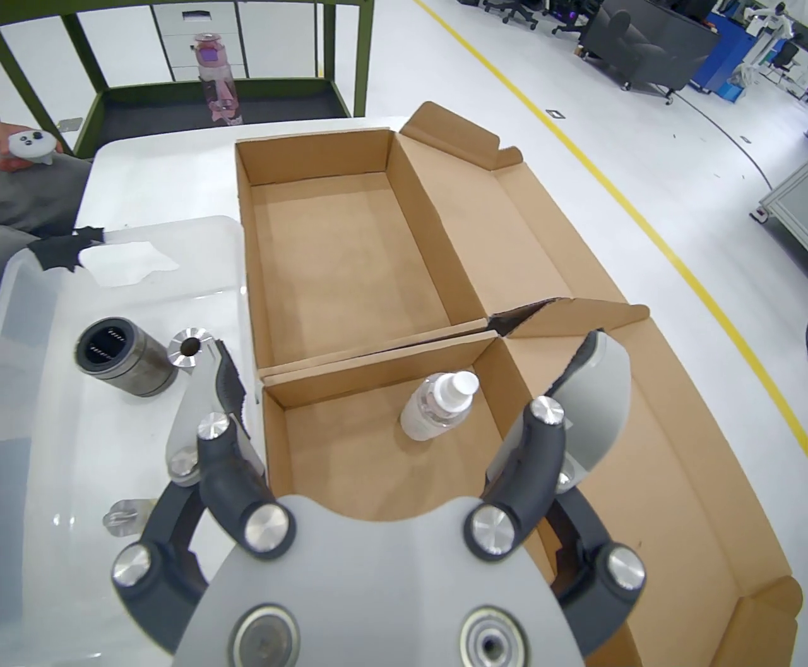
- the black linear bearing width across: 5.4 cm
- distance the small white bottle @ x=435, y=408 to the black linear bearing @ x=122, y=358: 25.0 cm
